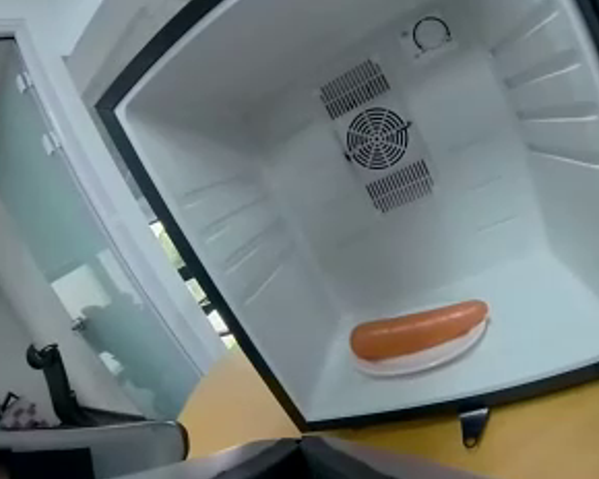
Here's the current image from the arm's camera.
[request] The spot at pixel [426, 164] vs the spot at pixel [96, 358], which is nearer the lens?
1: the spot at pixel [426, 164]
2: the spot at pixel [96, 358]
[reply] 1
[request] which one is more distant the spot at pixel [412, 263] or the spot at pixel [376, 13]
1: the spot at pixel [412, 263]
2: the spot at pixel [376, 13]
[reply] 1
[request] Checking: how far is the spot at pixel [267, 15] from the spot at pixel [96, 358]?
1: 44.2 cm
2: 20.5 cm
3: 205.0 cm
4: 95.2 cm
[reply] 3
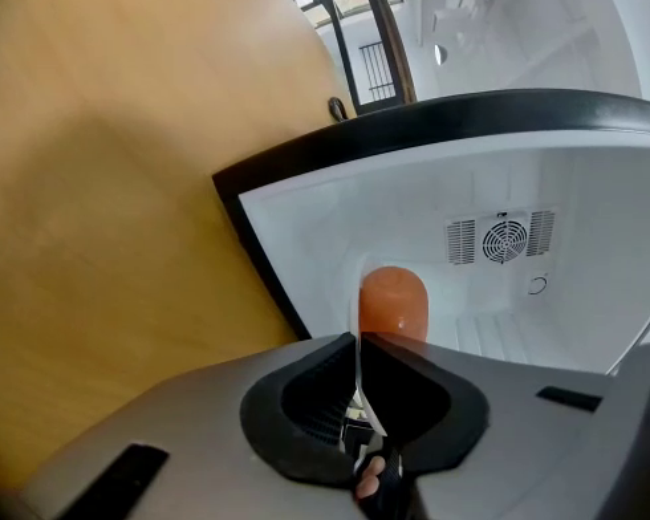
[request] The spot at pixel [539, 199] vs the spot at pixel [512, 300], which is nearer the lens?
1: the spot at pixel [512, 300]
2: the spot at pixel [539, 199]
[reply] 2
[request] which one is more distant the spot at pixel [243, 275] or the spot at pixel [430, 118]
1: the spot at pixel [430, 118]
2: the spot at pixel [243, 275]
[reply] 2
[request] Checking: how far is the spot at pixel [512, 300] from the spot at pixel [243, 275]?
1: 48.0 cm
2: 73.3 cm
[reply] 1
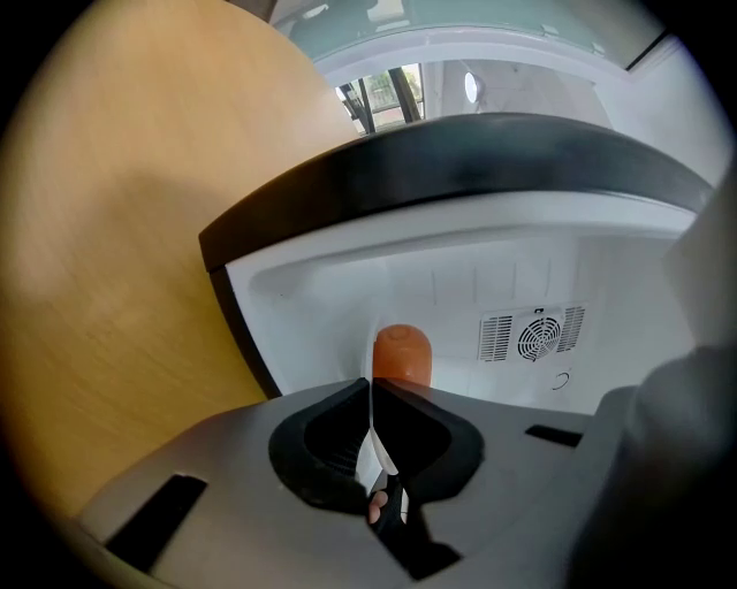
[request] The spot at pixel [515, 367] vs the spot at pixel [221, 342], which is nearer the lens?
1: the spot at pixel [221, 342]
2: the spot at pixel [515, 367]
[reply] 1
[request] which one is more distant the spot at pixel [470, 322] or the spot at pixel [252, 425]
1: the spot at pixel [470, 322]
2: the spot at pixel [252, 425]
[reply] 1
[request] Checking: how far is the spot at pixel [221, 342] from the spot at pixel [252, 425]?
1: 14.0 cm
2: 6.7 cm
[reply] 2
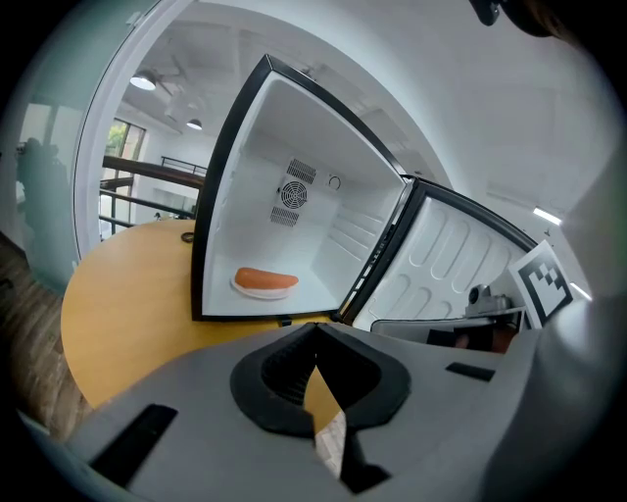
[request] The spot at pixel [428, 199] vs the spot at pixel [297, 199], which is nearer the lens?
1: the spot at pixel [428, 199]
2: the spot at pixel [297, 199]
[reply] 1
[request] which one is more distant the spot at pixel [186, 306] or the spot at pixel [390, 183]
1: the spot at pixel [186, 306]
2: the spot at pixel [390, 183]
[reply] 2
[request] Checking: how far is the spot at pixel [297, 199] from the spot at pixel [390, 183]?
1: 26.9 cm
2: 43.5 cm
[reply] 1
